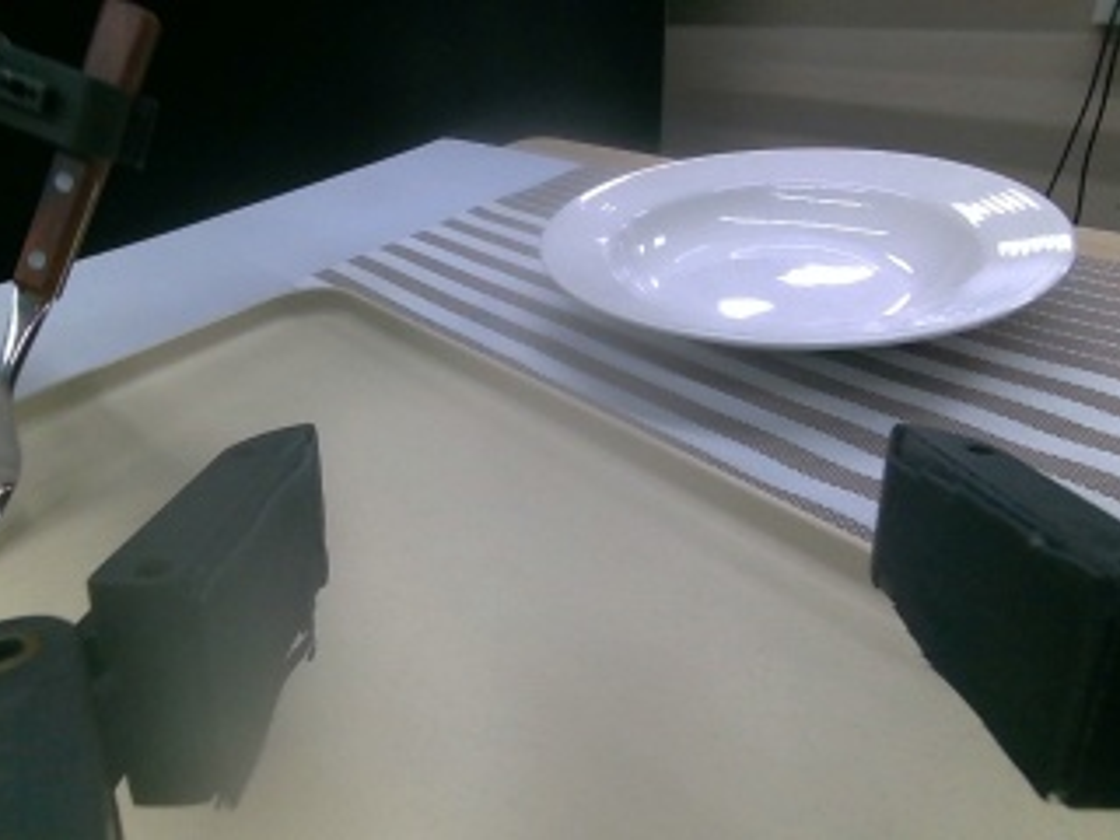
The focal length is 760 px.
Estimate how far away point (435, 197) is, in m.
0.52
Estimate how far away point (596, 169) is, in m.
0.53
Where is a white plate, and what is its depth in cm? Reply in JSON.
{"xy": [796, 250], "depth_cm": 36.3}
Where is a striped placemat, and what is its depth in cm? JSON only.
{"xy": [1111, 383], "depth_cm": 26.3}
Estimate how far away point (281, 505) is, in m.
0.08
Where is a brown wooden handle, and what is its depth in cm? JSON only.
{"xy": [75, 190], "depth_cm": 24.7}
